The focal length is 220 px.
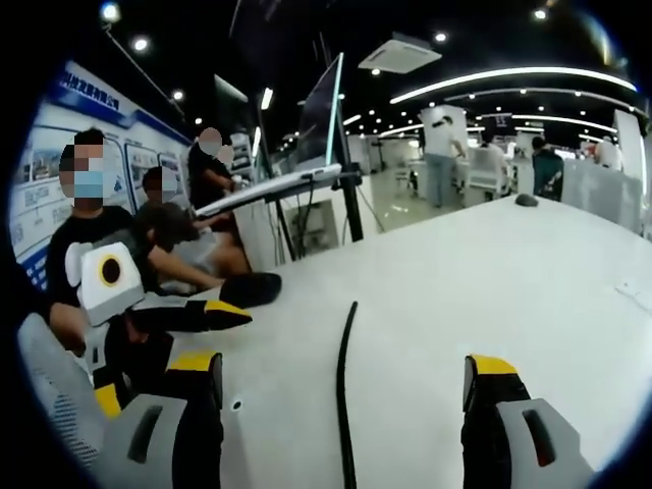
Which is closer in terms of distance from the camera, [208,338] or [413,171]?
[208,338]

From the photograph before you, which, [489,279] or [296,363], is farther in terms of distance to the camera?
[489,279]

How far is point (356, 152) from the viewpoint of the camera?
197.38 inches

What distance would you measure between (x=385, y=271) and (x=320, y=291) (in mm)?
99

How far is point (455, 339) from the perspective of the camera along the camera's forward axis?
168 mm

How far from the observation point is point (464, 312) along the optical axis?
0.645 ft

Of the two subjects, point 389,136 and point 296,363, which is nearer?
point 296,363

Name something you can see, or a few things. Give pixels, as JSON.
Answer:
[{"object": "cable", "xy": [341, 378]}]

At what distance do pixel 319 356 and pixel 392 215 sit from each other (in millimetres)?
3194

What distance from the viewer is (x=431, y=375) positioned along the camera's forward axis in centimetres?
14.2

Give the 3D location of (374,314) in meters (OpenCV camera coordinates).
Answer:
(0.045, 0.067, 0.229)

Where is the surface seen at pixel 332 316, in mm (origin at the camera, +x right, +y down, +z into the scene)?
(-1, 72, 239)

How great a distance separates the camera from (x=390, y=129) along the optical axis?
458.9cm

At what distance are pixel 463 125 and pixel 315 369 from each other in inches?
206.87

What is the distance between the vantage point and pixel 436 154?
2719 millimetres

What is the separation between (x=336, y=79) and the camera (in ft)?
1.032

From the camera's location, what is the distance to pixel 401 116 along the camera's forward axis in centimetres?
433.4

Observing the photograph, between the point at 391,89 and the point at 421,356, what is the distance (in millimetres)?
4859
